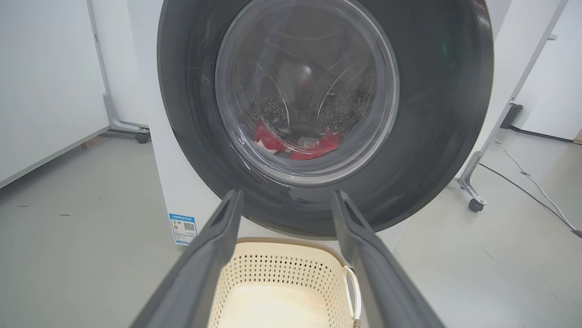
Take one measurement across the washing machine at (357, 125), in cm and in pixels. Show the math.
Actual span ≈ 52.2 cm
Endpoints: (149, 125), (481, 125)
Span in pixels = 481 - 149 = 332 px
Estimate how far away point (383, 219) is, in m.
0.360
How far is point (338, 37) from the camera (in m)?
0.362
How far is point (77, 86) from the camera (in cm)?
81.6
